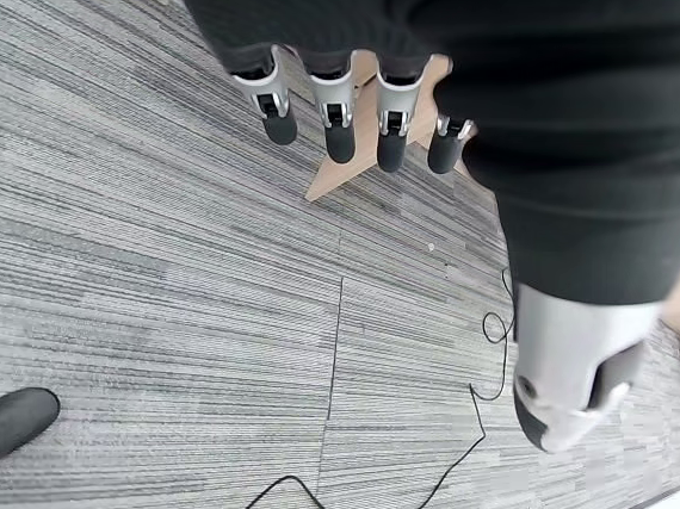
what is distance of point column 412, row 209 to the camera approx. 110.1 centimetres
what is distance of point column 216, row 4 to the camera approx. 7.2 centimetres
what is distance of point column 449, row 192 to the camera approx. 126.9 centimetres
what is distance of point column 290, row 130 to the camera approx. 16.9 centimetres
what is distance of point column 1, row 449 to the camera approx. 42.5 centimetres
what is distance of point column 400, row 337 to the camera approx. 94.7 centimetres
